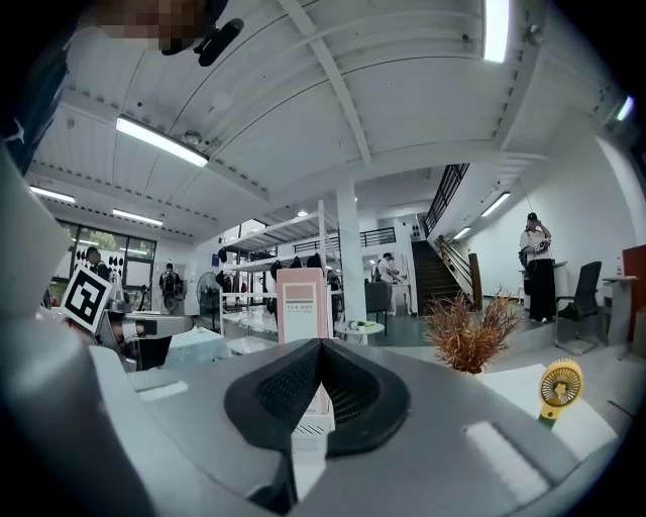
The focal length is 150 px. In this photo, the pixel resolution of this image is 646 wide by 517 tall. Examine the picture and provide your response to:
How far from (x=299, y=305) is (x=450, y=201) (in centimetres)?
474.9

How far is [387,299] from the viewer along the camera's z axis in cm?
200.8

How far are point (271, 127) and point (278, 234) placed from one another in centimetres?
140.4

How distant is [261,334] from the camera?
2.782m

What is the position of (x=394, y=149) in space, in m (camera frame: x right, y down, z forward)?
(1.004, -1.578, 1.749)

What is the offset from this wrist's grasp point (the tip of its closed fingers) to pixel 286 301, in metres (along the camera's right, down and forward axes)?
(-0.038, -0.005, 0.075)

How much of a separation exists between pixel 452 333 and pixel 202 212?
4413mm

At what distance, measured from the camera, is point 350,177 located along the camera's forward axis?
2034mm

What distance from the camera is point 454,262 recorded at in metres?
3.506

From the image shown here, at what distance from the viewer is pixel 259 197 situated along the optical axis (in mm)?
2537

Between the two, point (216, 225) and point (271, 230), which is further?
point (216, 225)

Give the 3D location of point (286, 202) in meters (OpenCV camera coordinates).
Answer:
(-0.653, -1.072, 2.597)

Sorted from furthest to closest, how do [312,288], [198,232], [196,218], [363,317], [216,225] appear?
1. [198,232]
2. [216,225]
3. [196,218]
4. [363,317]
5. [312,288]

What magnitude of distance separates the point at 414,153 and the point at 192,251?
6543mm

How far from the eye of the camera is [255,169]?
2.061m

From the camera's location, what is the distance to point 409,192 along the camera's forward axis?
5664 mm

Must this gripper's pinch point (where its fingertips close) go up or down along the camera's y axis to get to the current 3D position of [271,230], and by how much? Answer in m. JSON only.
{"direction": "up", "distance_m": 0.467}

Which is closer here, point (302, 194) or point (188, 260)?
point (302, 194)

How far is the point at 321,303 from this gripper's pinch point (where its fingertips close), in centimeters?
7.4

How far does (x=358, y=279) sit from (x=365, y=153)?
161.2cm

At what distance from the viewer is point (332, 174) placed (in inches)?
84.41

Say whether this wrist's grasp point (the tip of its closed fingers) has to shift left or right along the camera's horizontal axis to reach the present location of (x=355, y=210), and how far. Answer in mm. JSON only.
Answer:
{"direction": "right", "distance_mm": 467}

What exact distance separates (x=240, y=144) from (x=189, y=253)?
15.291 feet

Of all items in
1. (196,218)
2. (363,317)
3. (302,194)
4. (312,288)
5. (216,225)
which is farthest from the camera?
(216,225)

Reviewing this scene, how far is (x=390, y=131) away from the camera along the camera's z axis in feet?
4.814

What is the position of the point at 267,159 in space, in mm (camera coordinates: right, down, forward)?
(-791, -1496, 1901)
